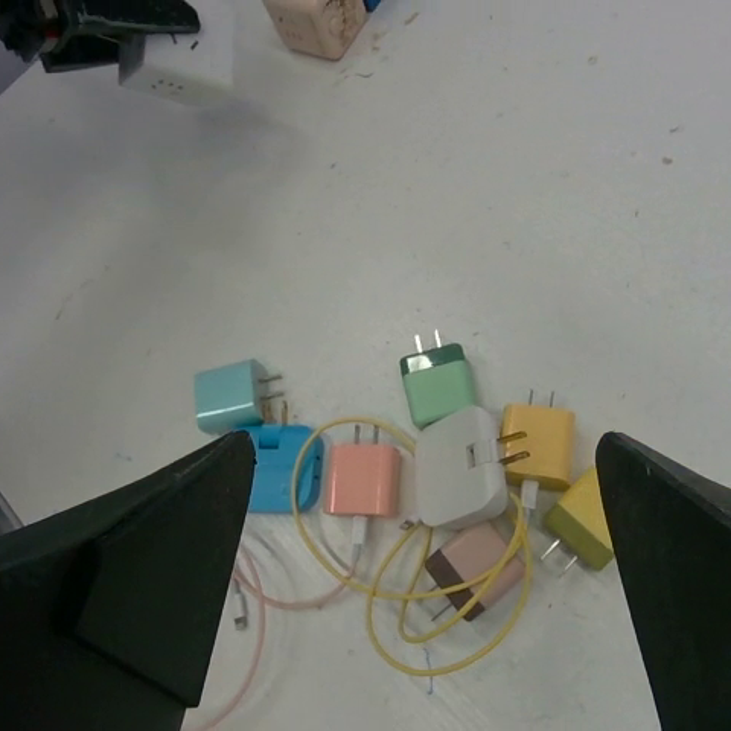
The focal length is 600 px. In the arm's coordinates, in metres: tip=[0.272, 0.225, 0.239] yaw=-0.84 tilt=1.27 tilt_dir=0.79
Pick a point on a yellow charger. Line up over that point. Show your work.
Yellow charger: pixel (577, 521)
Going straight down, the gripper lands at: (501, 541)
Offset right in the image ≈ 0.042 m
Offset up in the image ≈ 0.009 m
Image right, in the arm's axes = (cos(yaw), sin(yaw)) = (cos(-0.84), sin(-0.84)) = (0.667, -0.745)
Image up, in the arm's axes = (-sin(yaw), cos(yaw)) = (0.745, 0.667)
Move = offset right × image right + offset up × image up = 0.042 × (0.667, -0.745) + 0.009 × (0.745, 0.667) = (0.035, -0.025) m
Goal = tip + move = (0.272, 0.225) + (0.035, -0.025) = (0.307, 0.200) m
Length of the move = √(0.035² + (-0.025)²) = 0.043 m
Already lined up (within 0.02 m)? 0.043 ≥ 0.02, so no
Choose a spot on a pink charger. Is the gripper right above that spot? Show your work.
Pink charger: pixel (364, 471)
Going straight down, the gripper lands at: (501, 541)
Offset right in the image ≈ -0.079 m
Offset up in the image ≈ 0.042 m
Image right, in the arm's axes = (cos(yaw), sin(yaw)) = (cos(-0.84), sin(-0.84)) = (0.667, -0.745)
Image up, in the arm's axes = (-sin(yaw), cos(yaw)) = (0.745, 0.667)
Move = offset right × image right + offset up × image up = -0.079 × (0.667, -0.745) + 0.042 × (0.745, 0.667) = (-0.021, 0.087) m
Goal = tip + move = (0.272, 0.225) + (-0.021, 0.087) = (0.251, 0.312) m
Length of the move = √((-0.021)² + 0.087²) = 0.089 m
Lined up (within 0.02 m)? 0.089 ≥ 0.02, so no
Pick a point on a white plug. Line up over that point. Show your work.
White plug: pixel (189, 69)
Going straight down, the gripper lands at: (501, 541)
Offset right in the image ≈ -0.181 m
Offset up in the image ≈ 0.294 m
Image right, in the arm's axes = (cos(yaw), sin(yaw)) = (cos(-0.84), sin(-0.84)) = (0.667, -0.745)
Image up, in the arm's axes = (-sin(yaw), cos(yaw)) = (0.745, 0.667)
Move = offset right × image right + offset up × image up = -0.181 × (0.667, -0.745) + 0.294 × (0.745, 0.667) = (0.098, 0.331) m
Goal = tip + move = (0.272, 0.225) + (0.098, 0.331) = (0.370, 0.556) m
Length of the move = √(0.098² + 0.331²) = 0.345 m
Already lined up (within 0.02 m)? 0.345 ≥ 0.02, so no
